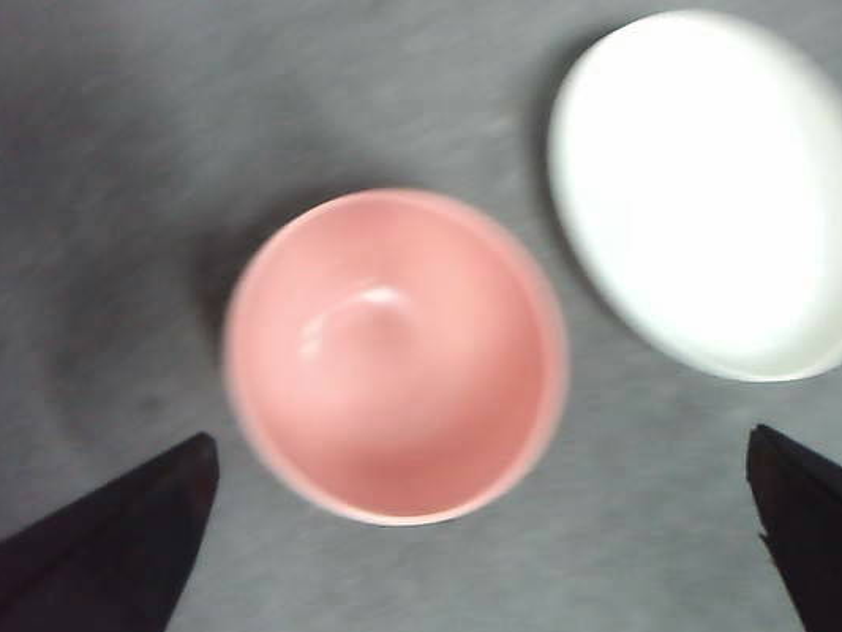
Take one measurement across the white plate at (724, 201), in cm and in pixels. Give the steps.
Physical span ≈ 20.3 cm
Edges: (636, 23), (812, 373)
Span in pixels = √((812 − 636)² + (373 − 23)²) = 392 px
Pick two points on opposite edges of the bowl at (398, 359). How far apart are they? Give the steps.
Physical span ≈ 12.2 cm
Edges: (394, 190), (394, 523)
Span in pixels = 523 − 190 = 333 px
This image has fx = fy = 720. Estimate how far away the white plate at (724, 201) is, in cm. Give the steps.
Distance from the camera = focal length × physical span ÷ span in pixels = 720 × 20.3 ÷ 392 = 37.3 cm
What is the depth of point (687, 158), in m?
0.393
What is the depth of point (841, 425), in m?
0.388
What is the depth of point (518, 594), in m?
0.305
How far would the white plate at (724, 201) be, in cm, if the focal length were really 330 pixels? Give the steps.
Distance from the camera = focal length × physical span ÷ span in pixels = 330 × 20.3 ÷ 392 = 17.1 cm
